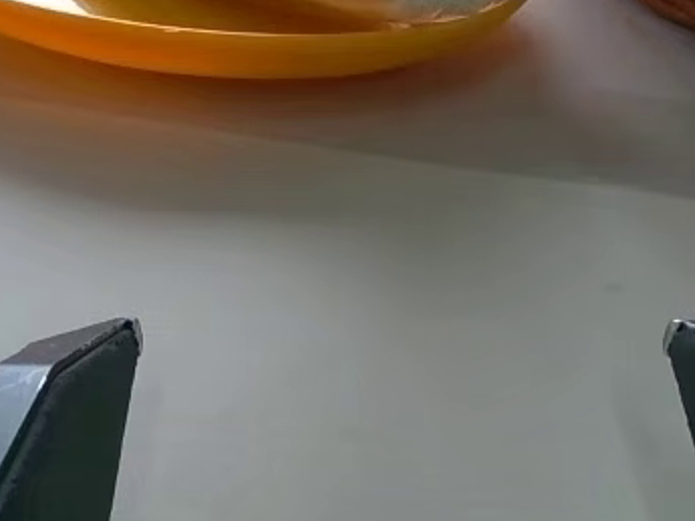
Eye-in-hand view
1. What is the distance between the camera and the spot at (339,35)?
About 8.0 in.
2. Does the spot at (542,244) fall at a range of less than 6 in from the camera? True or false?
False.
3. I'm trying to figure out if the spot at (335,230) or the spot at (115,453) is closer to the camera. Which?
The spot at (115,453).
